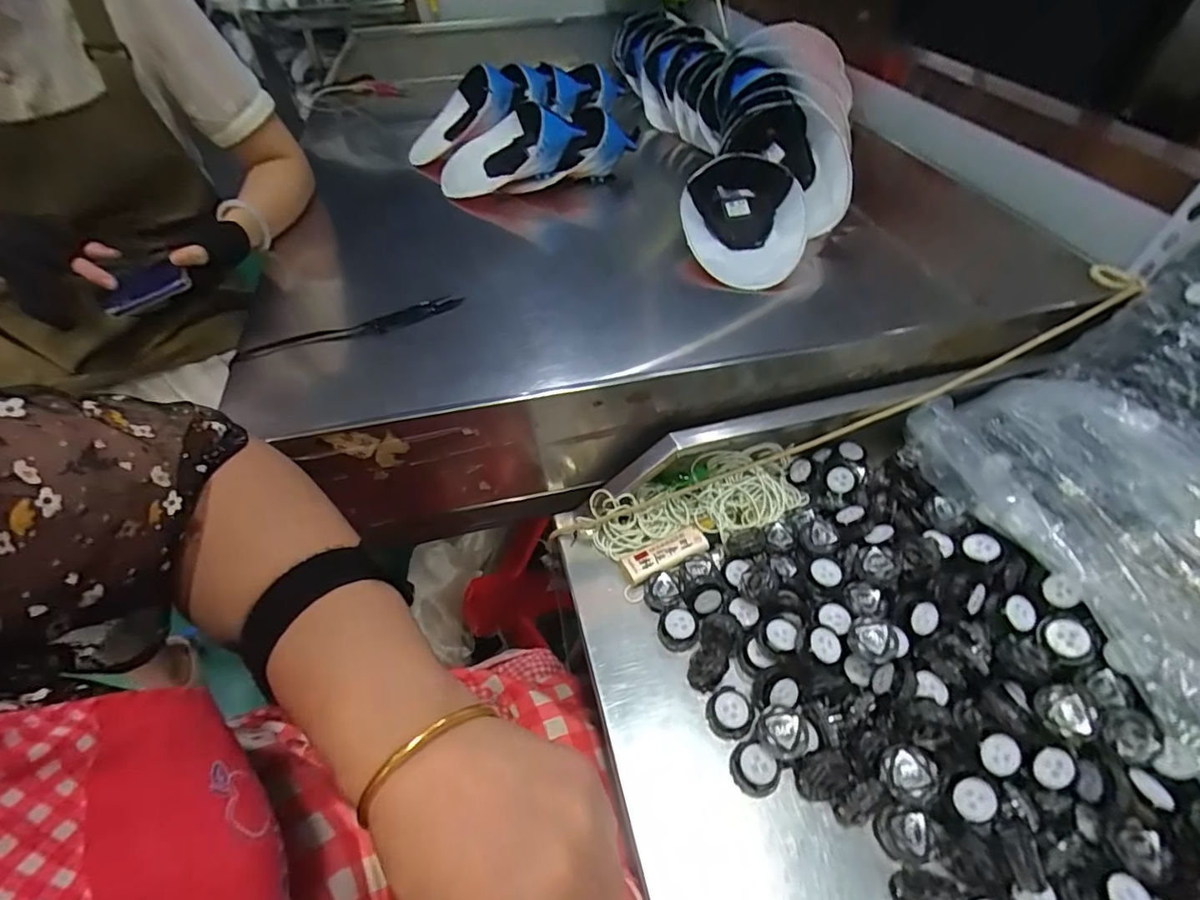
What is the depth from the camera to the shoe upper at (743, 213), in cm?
68.4
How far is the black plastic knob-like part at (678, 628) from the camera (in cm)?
36.2
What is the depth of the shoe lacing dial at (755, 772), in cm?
30.6
